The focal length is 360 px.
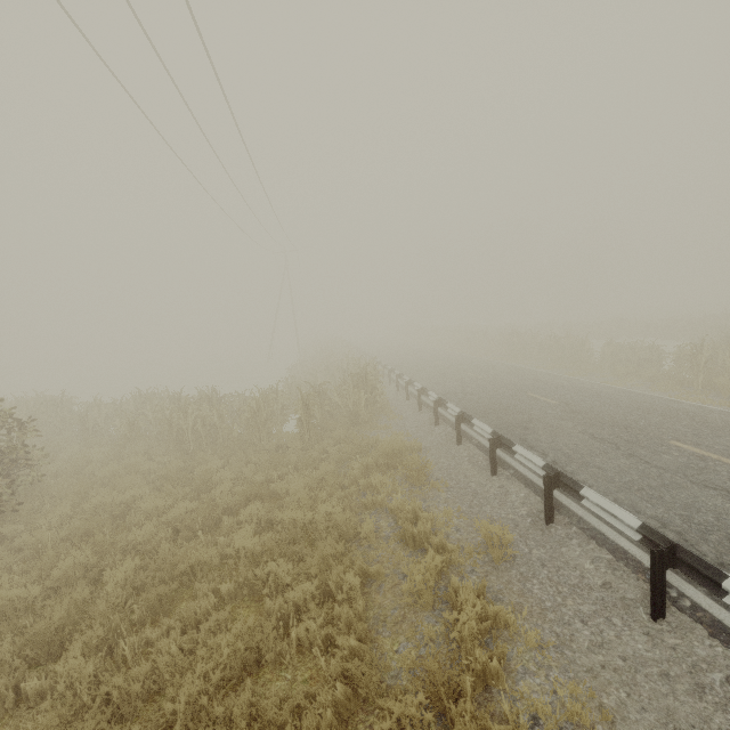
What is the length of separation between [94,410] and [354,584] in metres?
14.6

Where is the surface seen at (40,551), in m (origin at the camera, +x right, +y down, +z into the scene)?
(-5.86, 3.37, 6.59)

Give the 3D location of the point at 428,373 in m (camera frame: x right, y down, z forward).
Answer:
(3.66, 0.49, 21.11)

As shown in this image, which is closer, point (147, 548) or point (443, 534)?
point (443, 534)

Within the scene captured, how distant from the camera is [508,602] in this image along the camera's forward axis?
15.3 feet

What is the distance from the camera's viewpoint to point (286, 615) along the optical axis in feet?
15.7

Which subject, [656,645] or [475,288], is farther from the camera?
[475,288]

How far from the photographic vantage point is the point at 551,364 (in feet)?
68.5

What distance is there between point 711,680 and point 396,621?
10.3 ft

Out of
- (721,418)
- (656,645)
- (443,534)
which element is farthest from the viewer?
(721,418)

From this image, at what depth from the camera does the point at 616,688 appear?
3.53 metres

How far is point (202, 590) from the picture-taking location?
17.4 feet

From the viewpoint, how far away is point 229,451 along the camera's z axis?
436 inches

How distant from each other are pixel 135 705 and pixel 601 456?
885cm

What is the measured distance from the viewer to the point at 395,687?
3.60 m

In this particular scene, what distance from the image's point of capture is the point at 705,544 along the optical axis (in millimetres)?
5062

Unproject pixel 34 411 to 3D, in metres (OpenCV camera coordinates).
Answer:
(-12.93, 1.81, 14.29)

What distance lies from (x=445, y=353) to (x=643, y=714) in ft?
92.5

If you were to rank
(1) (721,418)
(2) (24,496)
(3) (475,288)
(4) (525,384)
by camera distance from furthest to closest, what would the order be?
1. (3) (475,288)
2. (4) (525,384)
3. (1) (721,418)
4. (2) (24,496)

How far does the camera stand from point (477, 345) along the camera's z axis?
3406 cm

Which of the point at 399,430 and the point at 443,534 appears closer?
the point at 443,534
